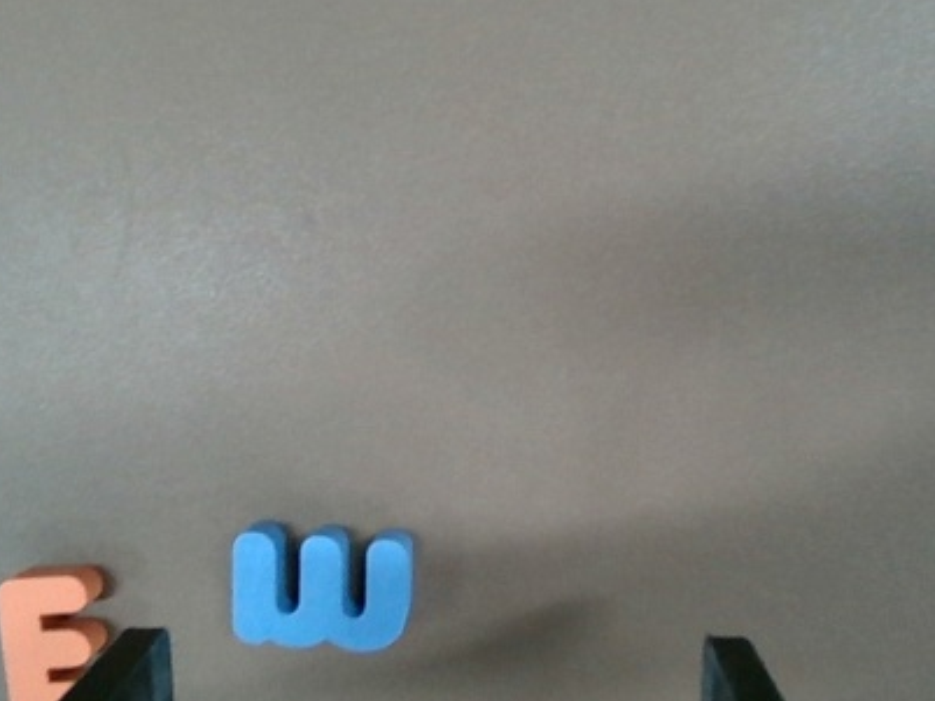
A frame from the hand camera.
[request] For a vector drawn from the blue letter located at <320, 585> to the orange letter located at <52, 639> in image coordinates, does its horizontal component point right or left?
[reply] left
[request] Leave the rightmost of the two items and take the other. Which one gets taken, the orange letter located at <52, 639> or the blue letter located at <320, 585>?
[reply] the orange letter
